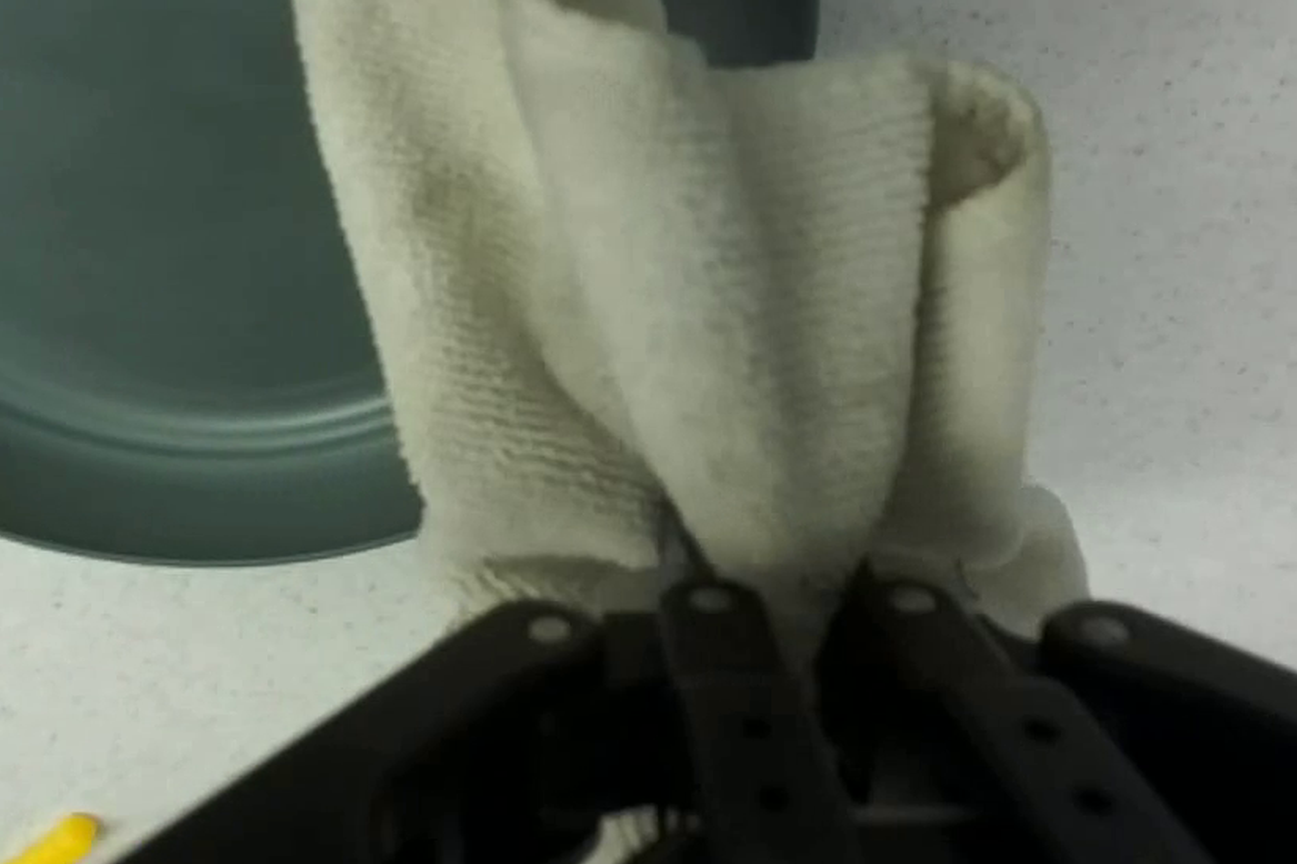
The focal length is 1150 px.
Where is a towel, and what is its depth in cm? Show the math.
Location: (698, 260)
Edges: (354, 261), (1047, 202)
Size in pixels = sqrt((1047 - 354)^2 + (261 - 202)^2) = 696 px
Actual size: about 9.0 cm
Depth = focal length * actual size / size in pixels = 1150 * 9.0 / 696 = 14.9 cm
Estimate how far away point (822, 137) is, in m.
0.14
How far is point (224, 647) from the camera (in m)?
0.37
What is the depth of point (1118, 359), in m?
0.33
